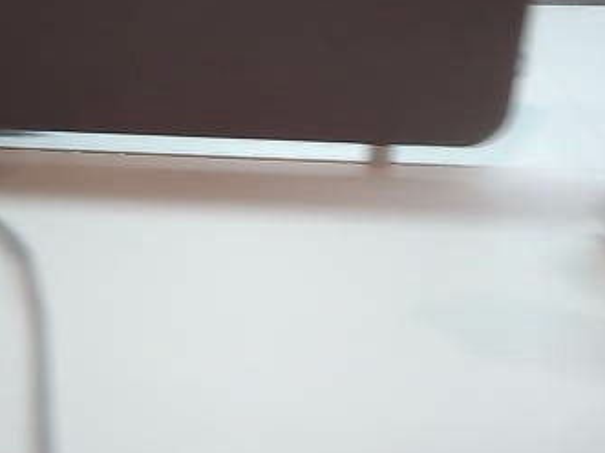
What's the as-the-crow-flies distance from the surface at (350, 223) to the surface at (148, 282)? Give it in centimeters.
About 15.5 centimeters.
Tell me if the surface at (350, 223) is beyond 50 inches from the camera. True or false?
False.
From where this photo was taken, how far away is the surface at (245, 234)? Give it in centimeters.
About 57.2 centimeters.
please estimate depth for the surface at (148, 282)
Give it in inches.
About 20.2 inches.
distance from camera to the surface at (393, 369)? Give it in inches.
About 17.1 inches.
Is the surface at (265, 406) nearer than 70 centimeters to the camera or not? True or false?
True.
